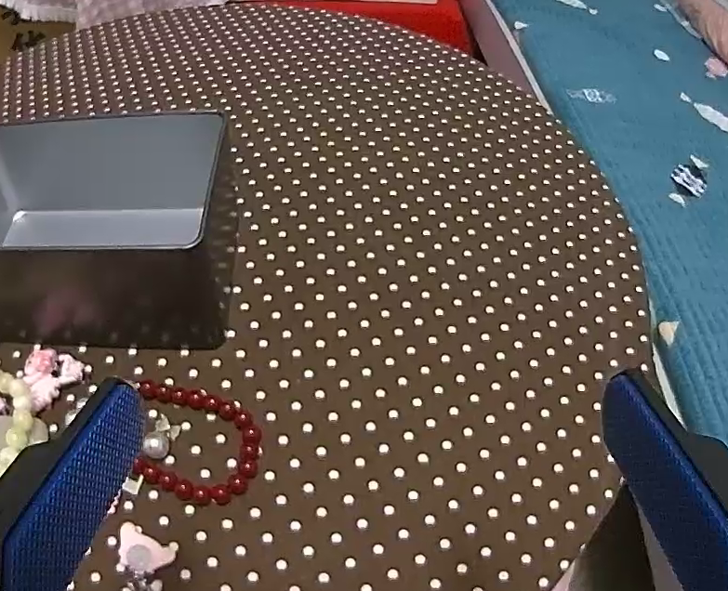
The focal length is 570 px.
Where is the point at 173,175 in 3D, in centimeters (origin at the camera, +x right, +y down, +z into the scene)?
(-10.4, -6.4, 29.7)

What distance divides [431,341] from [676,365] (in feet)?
1.64

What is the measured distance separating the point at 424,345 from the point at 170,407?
0.12m

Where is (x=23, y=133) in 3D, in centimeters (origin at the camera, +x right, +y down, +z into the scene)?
(-18.5, -8.3, 26.3)

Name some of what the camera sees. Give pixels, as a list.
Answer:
- red bracelet (209,447)

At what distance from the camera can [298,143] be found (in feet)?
1.20

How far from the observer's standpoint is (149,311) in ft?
0.78

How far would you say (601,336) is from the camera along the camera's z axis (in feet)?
0.91

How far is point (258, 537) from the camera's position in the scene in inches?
8.28

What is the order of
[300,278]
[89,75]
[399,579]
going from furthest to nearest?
[89,75] → [300,278] → [399,579]

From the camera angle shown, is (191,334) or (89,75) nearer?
(191,334)

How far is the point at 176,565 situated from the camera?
199 millimetres

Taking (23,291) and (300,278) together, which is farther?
(300,278)

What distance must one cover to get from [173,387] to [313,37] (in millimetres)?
344

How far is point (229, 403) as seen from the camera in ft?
0.80

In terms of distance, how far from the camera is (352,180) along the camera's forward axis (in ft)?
1.13

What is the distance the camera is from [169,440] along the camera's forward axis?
0.763ft

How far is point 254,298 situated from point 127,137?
10.8 centimetres
